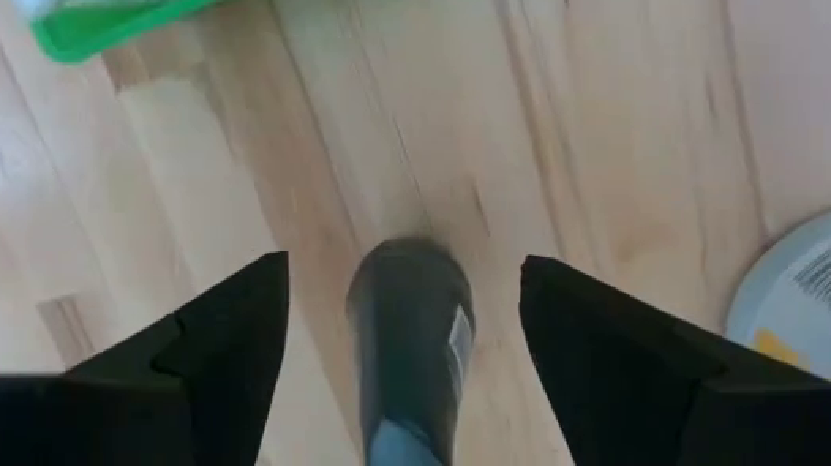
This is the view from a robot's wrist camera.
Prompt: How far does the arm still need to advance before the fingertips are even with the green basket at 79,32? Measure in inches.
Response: 2.6 inches

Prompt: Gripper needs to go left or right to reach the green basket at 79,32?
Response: Left

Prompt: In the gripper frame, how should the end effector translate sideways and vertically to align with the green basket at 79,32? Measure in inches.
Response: 3.8 inches left, 1.8 inches up

